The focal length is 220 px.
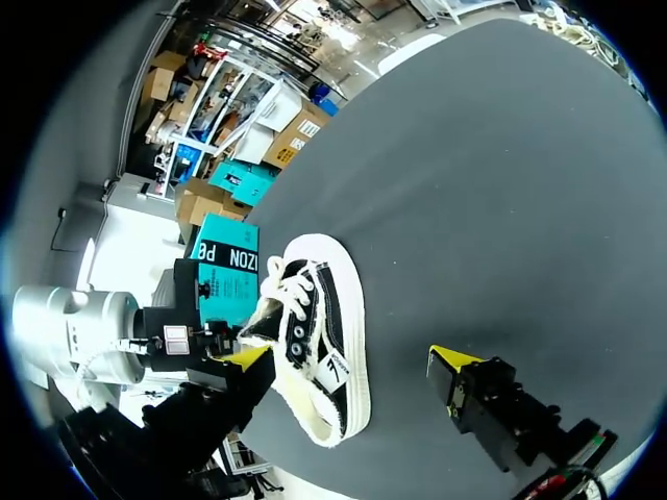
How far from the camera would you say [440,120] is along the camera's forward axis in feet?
0.723

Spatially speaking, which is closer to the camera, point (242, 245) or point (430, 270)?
point (430, 270)

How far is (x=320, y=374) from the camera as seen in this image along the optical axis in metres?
0.195

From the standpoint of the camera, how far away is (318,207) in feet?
1.177

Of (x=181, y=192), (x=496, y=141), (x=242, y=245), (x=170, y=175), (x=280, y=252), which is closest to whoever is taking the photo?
(x=496, y=141)

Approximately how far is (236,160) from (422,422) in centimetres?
178.9

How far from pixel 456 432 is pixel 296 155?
59.6 centimetres

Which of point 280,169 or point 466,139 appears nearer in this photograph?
point 466,139

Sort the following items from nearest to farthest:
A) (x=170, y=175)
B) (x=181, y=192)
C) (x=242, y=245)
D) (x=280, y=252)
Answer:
(x=280, y=252)
(x=242, y=245)
(x=181, y=192)
(x=170, y=175)

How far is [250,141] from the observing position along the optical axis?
1.241m

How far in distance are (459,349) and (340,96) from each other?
2.468 m

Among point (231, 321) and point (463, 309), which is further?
point (231, 321)

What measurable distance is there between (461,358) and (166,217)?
3940 mm

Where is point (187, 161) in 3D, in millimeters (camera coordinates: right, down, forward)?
(-2287, -1473, 2229)

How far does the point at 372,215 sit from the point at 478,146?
158 mm

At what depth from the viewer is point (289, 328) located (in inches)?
8.04

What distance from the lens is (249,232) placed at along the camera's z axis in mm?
505

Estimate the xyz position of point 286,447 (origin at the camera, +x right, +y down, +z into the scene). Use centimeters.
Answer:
(-11.9, 34.9, 30.0)

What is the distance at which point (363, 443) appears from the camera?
0.204m

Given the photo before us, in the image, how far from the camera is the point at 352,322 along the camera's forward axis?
0.778ft

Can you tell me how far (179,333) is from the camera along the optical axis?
0.497 feet

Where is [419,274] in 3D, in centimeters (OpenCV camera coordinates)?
(7.1, 0.9, 21.1)

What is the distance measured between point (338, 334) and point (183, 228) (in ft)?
8.815
